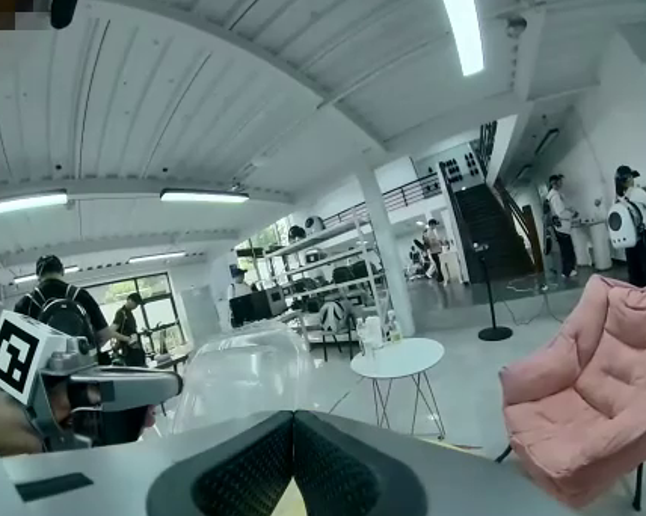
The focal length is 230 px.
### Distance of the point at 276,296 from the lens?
3.53 m.

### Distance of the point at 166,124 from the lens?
1.75 m.

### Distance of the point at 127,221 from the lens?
3.01 m.

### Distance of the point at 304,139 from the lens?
2.83 m.

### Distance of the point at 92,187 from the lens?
1.81 m.

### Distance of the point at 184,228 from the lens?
4.23 m.

